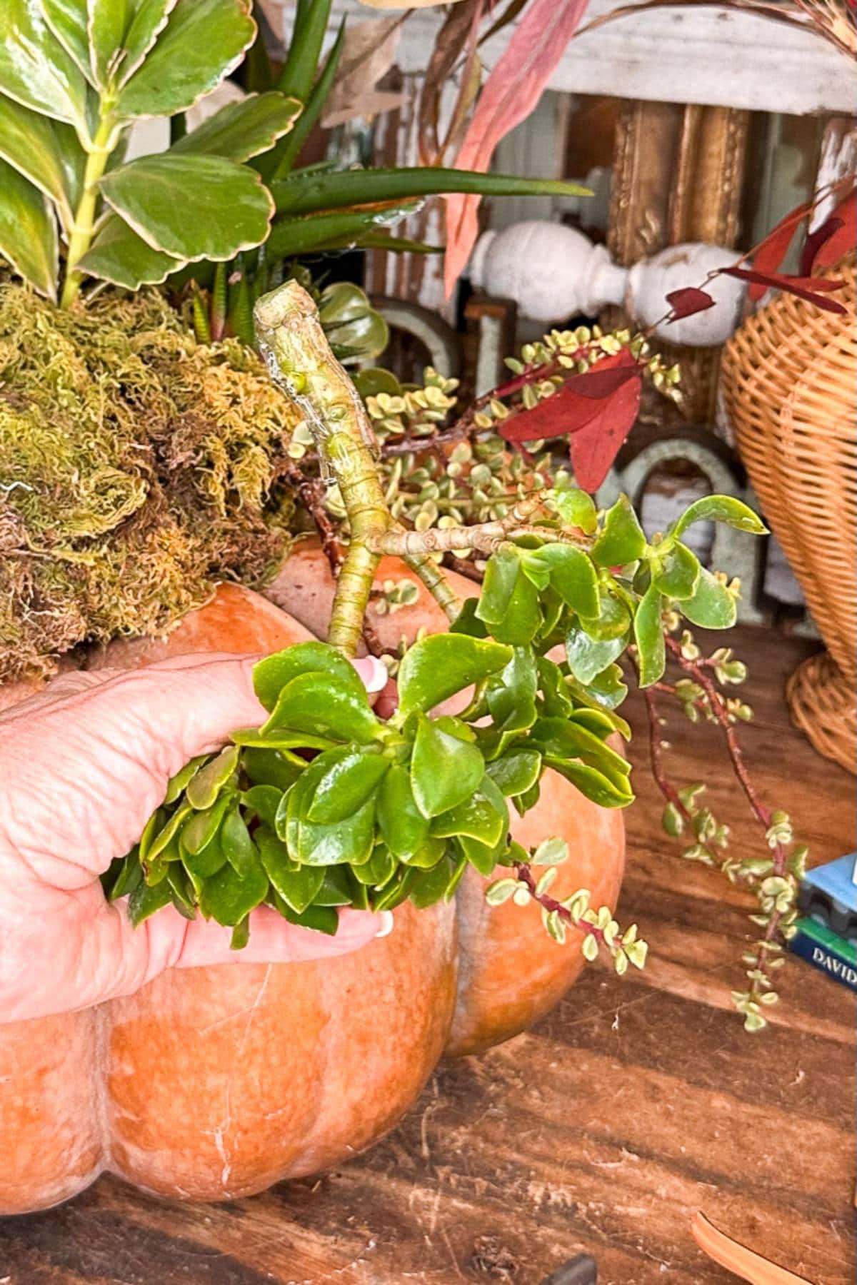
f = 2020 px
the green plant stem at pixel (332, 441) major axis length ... 11.1cm
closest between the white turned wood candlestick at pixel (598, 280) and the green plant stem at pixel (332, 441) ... The green plant stem
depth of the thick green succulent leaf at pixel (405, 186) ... 74.6cm
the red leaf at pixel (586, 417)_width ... 3.3cm
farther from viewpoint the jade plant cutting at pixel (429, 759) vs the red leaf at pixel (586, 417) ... The red leaf
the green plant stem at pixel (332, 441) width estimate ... 1.6cm
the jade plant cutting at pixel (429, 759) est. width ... 16.5cm
